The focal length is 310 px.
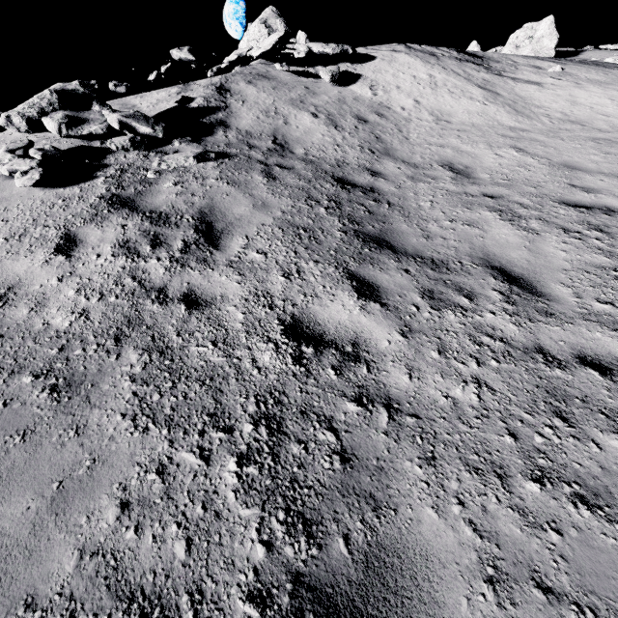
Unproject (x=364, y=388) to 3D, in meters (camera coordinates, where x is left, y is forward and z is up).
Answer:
(-0.50, 2.78, -0.72)

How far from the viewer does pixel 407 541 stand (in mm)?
1885

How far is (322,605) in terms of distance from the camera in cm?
165

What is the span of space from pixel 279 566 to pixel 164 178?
6111 mm

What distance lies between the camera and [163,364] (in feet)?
9.66

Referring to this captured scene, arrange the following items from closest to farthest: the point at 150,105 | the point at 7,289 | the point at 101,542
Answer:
the point at 101,542 → the point at 7,289 → the point at 150,105

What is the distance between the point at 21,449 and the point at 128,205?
401 centimetres

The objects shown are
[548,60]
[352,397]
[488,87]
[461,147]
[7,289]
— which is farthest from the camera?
[548,60]

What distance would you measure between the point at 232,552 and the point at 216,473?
49 centimetres

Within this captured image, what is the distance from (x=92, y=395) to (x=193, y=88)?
1080 centimetres

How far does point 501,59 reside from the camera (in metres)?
14.9

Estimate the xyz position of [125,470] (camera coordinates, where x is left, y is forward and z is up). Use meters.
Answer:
(1.29, 2.17, -1.14)

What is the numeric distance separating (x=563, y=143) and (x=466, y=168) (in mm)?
3572

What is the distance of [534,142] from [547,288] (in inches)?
270

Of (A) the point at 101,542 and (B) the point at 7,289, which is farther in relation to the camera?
(B) the point at 7,289

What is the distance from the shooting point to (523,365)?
295 centimetres

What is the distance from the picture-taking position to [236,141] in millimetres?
7430

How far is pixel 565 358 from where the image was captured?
3.00 meters

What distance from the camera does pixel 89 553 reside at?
1800 millimetres

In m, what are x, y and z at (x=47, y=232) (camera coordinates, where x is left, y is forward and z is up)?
(3.85, 4.55, 1.13)

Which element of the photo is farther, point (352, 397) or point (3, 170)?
point (3, 170)

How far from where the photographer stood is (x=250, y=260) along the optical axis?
13.3 ft

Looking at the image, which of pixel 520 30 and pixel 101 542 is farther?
pixel 520 30
